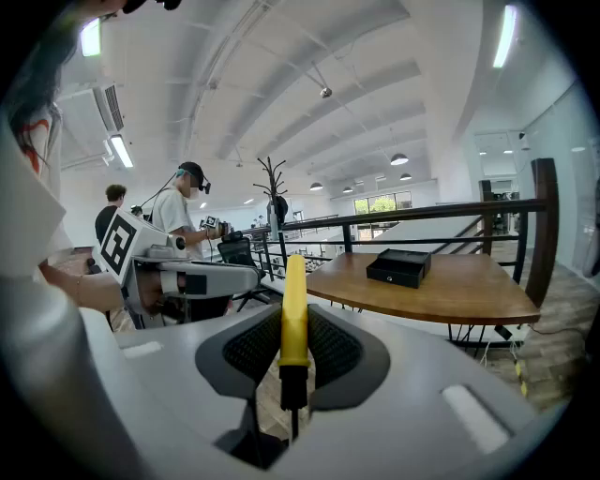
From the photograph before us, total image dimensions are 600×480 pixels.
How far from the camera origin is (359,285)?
59.2 centimetres

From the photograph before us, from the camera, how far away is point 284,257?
4.805 feet

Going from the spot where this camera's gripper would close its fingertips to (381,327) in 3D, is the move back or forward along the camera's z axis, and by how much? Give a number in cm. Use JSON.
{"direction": "back", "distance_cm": 4.2}

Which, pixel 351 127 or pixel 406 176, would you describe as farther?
pixel 406 176

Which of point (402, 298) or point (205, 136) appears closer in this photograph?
point (402, 298)

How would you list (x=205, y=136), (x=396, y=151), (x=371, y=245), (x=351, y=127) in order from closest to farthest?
(x=371, y=245) < (x=205, y=136) < (x=351, y=127) < (x=396, y=151)

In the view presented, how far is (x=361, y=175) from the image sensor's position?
574.4 centimetres

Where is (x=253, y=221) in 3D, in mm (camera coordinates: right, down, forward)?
(-1826, -631, 5389)

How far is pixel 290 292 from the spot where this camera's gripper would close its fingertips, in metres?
0.010

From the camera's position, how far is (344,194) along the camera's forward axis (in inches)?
255.82

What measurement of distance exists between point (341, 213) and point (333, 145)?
3.140 metres

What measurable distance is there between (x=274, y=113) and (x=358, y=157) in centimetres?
336.0

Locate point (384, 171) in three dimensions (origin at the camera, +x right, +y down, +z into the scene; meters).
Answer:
(3.578, -2.823, 5.158)

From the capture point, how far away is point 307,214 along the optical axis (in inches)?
244.05

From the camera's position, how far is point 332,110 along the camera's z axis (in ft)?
8.990

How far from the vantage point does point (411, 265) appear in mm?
551

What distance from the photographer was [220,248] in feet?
6.811

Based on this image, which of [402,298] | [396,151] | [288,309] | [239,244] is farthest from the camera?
[396,151]

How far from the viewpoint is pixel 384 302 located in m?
0.439

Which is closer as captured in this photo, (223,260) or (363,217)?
(363,217)

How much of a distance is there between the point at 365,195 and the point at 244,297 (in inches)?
253.49

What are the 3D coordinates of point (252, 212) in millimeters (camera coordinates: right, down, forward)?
(-1859, -997, 5348)

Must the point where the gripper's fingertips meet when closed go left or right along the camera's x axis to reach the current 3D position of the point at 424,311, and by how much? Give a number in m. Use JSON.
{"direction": "right", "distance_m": 0.395}

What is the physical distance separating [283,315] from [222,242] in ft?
7.831

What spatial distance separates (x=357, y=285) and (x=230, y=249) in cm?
207.9

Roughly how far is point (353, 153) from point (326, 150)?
1052 millimetres

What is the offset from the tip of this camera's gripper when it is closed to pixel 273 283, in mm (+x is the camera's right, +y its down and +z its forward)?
(-445, 719, 2194)
